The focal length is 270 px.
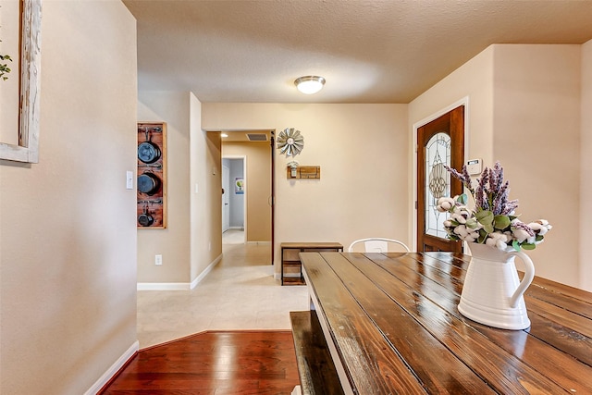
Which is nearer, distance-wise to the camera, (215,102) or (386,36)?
(386,36)

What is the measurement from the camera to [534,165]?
2.21 m

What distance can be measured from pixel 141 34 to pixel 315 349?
249 cm

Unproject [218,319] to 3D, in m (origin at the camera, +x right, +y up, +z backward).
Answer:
(-0.70, -1.10, -2.41)

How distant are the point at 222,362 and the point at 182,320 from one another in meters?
0.79

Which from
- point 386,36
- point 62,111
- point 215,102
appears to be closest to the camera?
point 62,111

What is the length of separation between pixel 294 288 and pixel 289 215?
936mm

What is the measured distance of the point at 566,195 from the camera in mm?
2201

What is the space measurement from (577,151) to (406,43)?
1664 millimetres

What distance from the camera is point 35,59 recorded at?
42.9 inches

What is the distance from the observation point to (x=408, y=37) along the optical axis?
2098 mm

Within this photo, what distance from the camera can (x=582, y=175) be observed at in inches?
85.7

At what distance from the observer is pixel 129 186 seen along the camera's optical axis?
180 centimetres

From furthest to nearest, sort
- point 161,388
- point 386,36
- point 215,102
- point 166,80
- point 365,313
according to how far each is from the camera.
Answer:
point 215,102, point 166,80, point 386,36, point 161,388, point 365,313

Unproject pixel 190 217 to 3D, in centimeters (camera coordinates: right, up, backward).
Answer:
(-128, -25, -321)

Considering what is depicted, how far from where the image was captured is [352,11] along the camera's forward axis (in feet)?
5.90

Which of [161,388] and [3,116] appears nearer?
[3,116]

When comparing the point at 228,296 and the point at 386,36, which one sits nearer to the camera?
the point at 386,36

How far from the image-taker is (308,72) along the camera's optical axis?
105 inches

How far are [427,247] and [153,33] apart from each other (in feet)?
11.5

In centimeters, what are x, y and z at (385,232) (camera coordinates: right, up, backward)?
(123, -49, -368)

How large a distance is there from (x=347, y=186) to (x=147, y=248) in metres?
2.65

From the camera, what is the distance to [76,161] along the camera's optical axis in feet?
4.42
